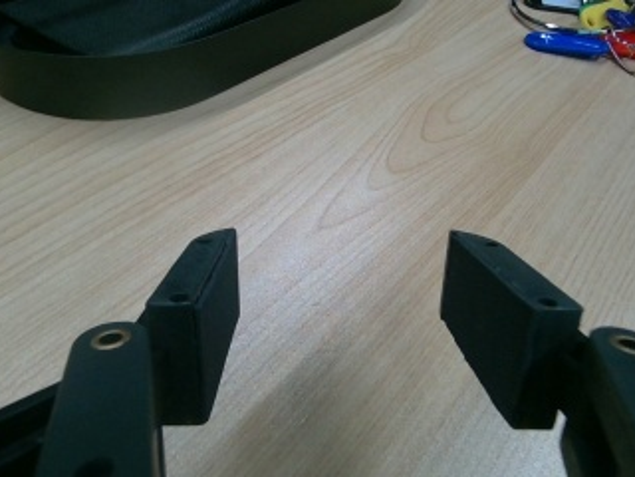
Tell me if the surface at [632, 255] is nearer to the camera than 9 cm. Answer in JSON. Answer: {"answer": false}
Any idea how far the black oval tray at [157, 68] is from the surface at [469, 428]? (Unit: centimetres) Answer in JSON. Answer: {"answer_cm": 18}
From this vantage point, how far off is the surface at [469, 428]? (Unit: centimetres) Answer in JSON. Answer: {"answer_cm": 12}
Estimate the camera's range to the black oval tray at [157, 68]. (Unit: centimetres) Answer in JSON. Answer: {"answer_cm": 18}
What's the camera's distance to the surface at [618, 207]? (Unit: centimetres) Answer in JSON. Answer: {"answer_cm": 19}
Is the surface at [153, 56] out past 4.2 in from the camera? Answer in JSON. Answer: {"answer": true}
